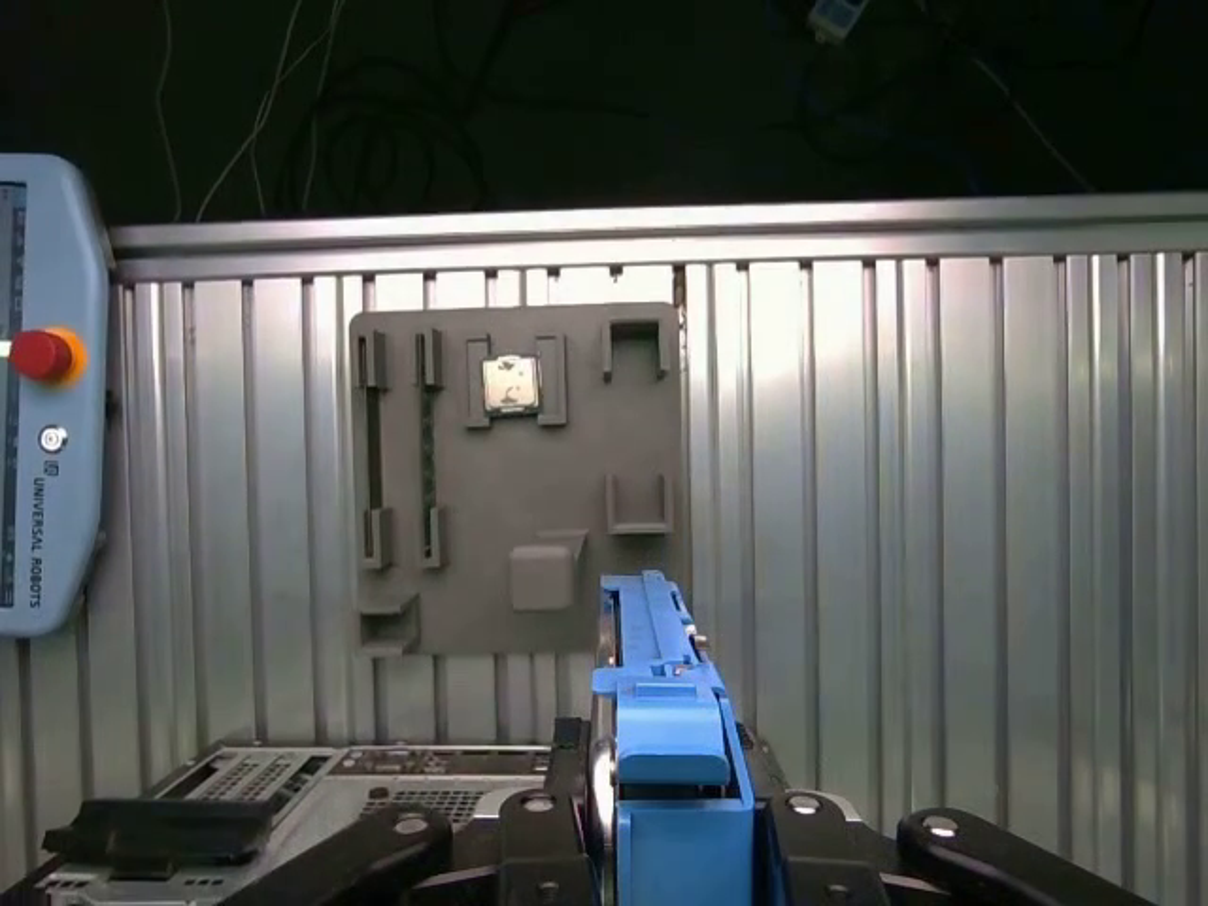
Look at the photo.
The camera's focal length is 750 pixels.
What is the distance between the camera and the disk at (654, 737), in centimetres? 11.7
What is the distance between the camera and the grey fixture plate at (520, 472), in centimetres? 46.7
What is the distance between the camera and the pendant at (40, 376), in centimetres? 43.1
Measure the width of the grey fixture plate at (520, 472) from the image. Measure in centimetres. 20.1
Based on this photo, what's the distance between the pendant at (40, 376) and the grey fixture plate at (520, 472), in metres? 0.285
